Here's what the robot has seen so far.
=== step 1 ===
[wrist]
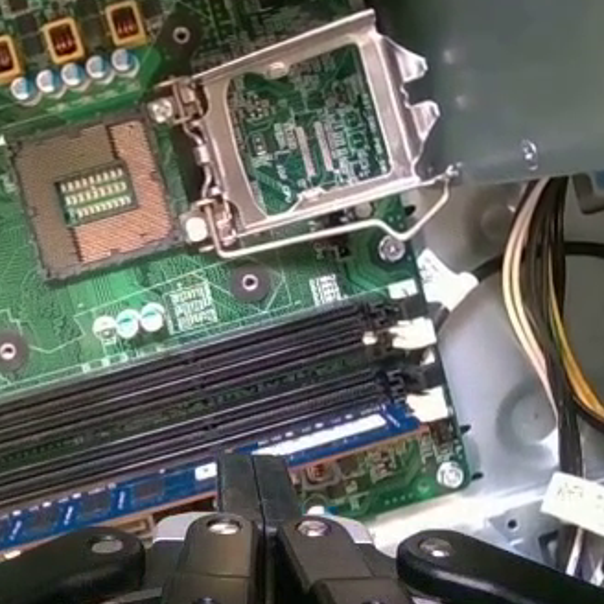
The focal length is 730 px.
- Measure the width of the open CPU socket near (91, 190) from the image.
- 4.0 cm
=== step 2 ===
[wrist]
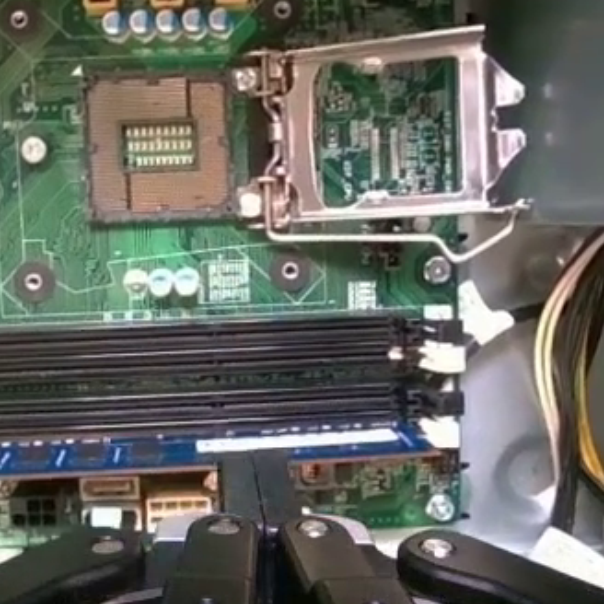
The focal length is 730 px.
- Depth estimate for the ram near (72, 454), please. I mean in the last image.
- 19.8 cm
